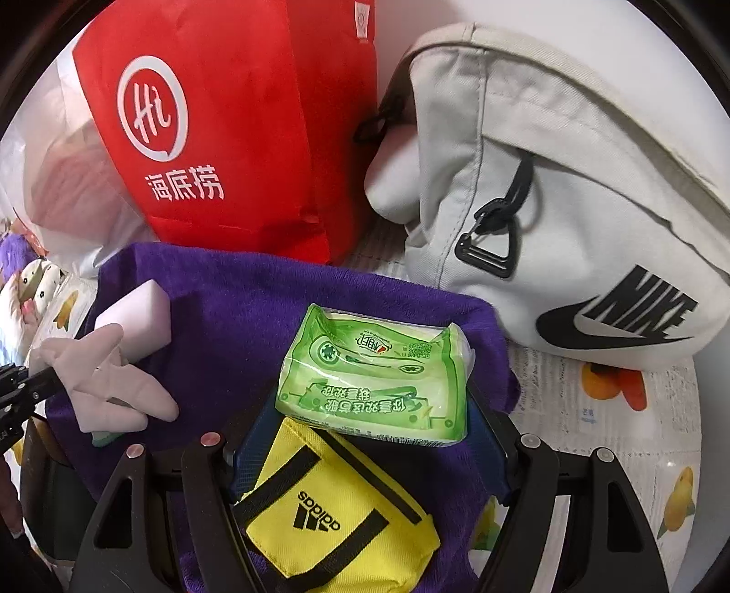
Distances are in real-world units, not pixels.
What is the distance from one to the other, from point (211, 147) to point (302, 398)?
0.148m

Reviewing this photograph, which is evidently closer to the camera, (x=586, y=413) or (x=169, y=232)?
(x=586, y=413)

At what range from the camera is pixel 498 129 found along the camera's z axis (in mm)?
99

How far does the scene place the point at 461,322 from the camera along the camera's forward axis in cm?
15.0

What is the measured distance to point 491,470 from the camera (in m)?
0.070

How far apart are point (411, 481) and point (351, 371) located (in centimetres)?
6.4

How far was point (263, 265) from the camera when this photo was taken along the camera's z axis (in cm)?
17.9

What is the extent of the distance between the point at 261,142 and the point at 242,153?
16 millimetres

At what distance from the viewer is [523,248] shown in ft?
0.399

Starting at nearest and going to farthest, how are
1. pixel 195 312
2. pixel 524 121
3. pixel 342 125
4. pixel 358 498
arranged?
pixel 524 121, pixel 358 498, pixel 342 125, pixel 195 312

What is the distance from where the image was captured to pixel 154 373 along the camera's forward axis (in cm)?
16.6

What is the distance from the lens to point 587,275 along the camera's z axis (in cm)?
10.9

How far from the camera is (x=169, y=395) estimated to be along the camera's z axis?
0.478 feet

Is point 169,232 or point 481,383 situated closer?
point 481,383

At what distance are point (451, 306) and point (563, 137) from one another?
0.109m

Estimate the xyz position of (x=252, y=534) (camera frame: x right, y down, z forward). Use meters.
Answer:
(-0.058, 0.110, 0.096)

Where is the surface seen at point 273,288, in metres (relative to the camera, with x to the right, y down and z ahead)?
(-0.069, -0.015, 0.189)

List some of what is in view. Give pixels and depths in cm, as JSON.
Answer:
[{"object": "yellow pouch", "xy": [338, 511], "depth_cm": 10.8}, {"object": "green tissue pack", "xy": [374, 379], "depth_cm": 10.3}]
